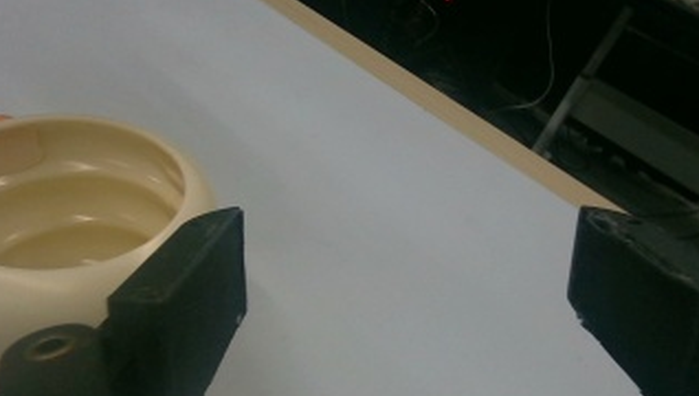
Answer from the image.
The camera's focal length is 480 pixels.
Q1. Check which of the point at (401, 152) and the point at (69, 188) is farther from the camera. Answer in a sentence.
A1. Comparing the point at (401, 152) with the point at (69, 188), the object at greater depth is the point at (401, 152).

Q2. What's the distance to the point at (561, 161) from the camera position, in inches? Answer in a sentence.
A2. The camera sees the point at (561, 161) at a depth of 74.6 in.

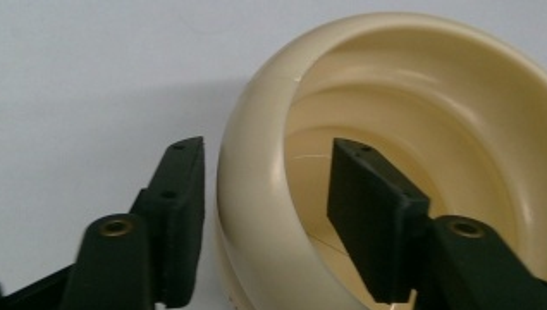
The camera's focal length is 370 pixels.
Q3. Check which of the point at (152, 216) and the point at (542, 131) is farther from the camera. Answer in a sentence.
A3. Comparing the point at (152, 216) with the point at (542, 131), the object at greater depth is the point at (542, 131).

Q4. What's the distance to the point at (401, 83) from the camera position, in inches? Answer in a sentence.
A4. The camera sees the point at (401, 83) at a depth of 4.6 in.

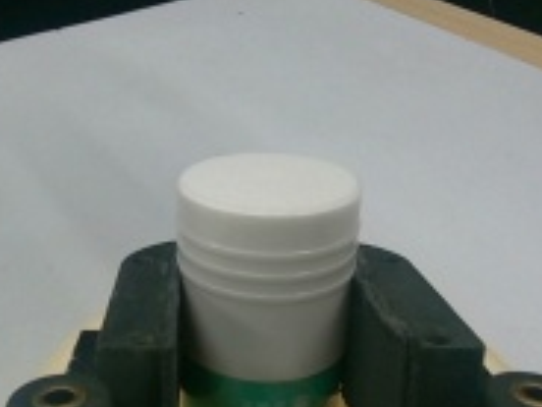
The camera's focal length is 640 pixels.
Q5. Check which of the point at (83, 113) and the point at (304, 28) is farther from the camera. Answer in a sentence.
A5. Comparing the point at (83, 113) with the point at (304, 28), the object at greater depth is the point at (304, 28).

Q6. What's the distance to the point at (195, 355) from the camera position, in inches? Answer in a sentence.
A6. The camera sees the point at (195, 355) at a depth of 3.6 in.

